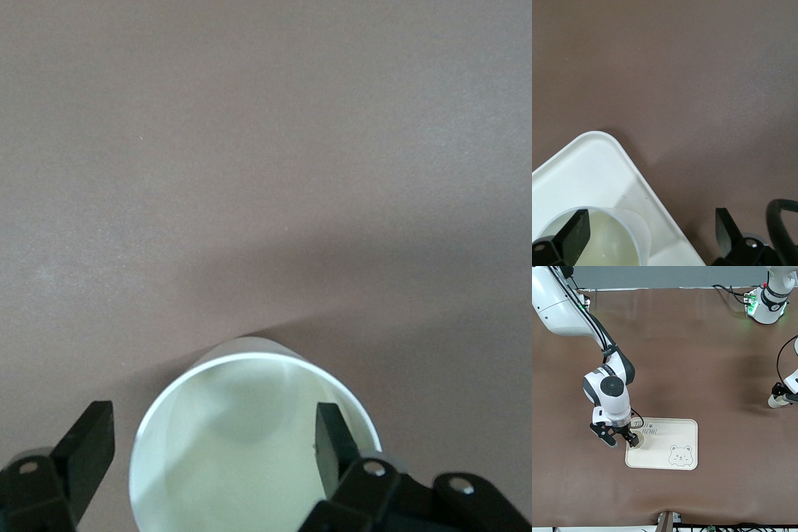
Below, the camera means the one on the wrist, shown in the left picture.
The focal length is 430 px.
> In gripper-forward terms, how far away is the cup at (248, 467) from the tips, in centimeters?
around 2.4 cm
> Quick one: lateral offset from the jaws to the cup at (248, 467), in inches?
right by 0.5 in
